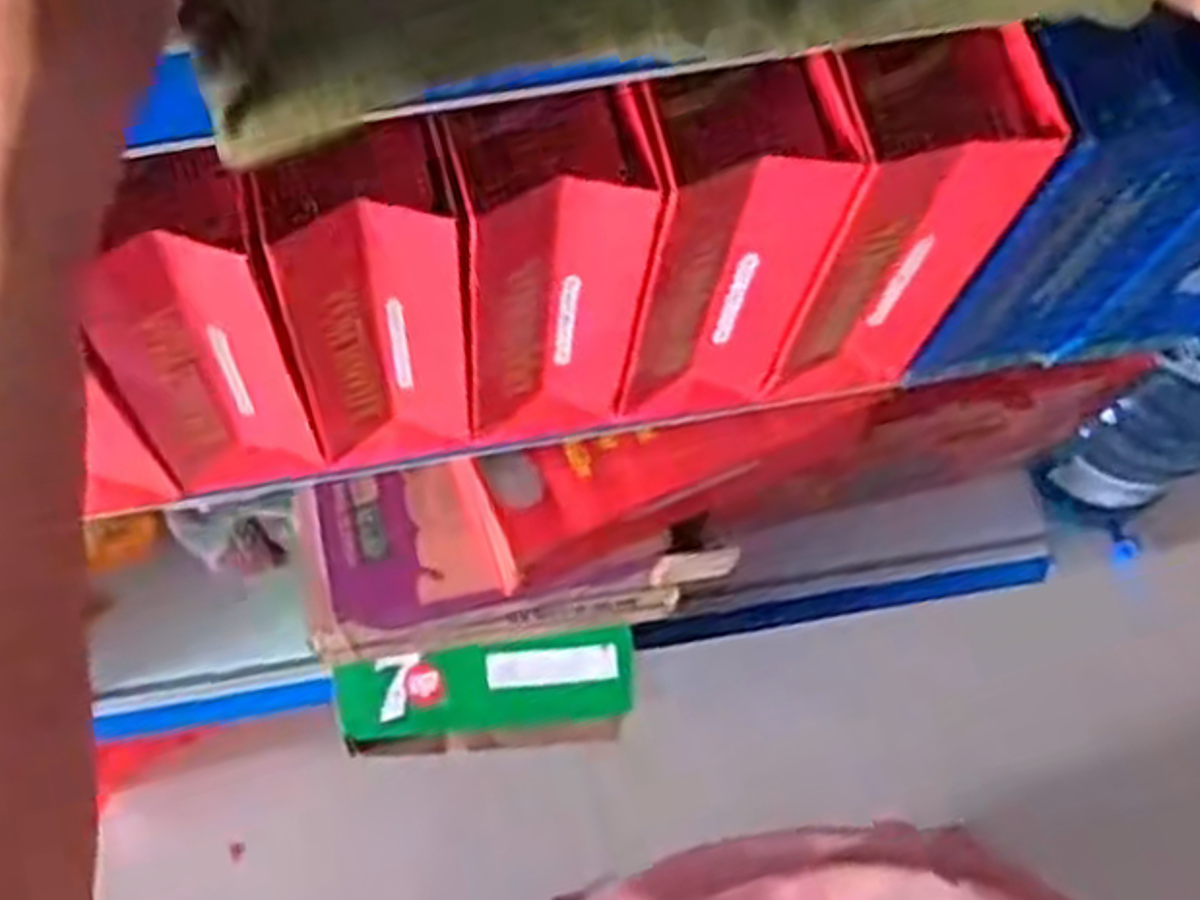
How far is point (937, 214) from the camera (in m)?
0.594
